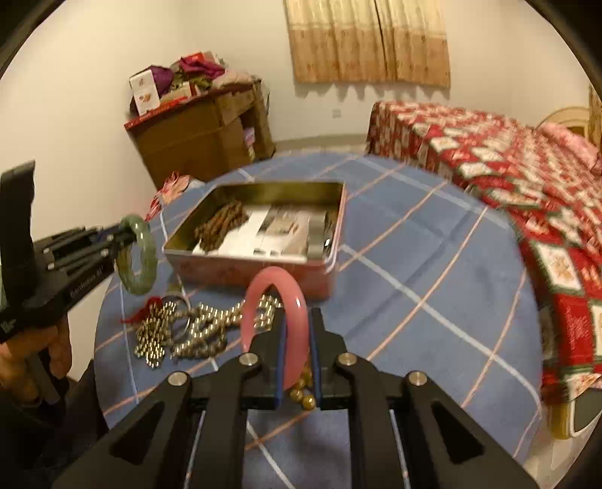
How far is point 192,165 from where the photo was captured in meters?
1.185

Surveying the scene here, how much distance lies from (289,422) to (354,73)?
2323 millimetres

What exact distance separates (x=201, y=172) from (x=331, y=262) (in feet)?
4.196

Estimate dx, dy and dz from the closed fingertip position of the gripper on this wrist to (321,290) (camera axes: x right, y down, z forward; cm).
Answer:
(2.4, -0.5, 8.2)

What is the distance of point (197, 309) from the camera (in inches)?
8.70

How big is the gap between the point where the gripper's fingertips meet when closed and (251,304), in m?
0.034

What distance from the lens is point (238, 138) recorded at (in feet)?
4.164

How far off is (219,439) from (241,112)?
1.726 m

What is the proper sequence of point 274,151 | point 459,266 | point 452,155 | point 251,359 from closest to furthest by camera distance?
1. point 251,359
2. point 459,266
3. point 452,155
4. point 274,151

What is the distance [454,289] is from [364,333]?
0.351 feet

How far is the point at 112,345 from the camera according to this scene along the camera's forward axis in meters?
0.199

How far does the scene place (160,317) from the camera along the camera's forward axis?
224 mm

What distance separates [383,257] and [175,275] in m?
0.261

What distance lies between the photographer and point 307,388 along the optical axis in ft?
0.507

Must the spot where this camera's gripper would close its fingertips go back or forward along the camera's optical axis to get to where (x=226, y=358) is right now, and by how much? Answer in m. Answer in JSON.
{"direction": "forward", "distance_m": 0.060}

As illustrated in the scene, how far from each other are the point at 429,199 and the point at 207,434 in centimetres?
36.3

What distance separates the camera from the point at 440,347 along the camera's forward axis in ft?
0.514

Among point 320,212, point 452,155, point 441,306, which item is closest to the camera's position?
point 441,306

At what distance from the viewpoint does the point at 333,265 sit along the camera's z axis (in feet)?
0.647

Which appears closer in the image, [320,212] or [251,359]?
[251,359]

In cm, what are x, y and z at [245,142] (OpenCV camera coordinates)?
(-32.0, -75.9, 138.5)

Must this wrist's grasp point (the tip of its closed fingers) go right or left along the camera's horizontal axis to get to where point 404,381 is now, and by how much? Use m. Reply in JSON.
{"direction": "right", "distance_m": 0.038}

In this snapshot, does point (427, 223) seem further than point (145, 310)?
Yes

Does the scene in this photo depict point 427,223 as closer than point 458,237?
No

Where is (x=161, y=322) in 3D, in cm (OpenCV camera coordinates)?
(-14.8, 7.4, 22.0)

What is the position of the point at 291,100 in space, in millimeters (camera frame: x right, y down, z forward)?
(-27, -1504, 1867)

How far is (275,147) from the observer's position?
7.291 ft
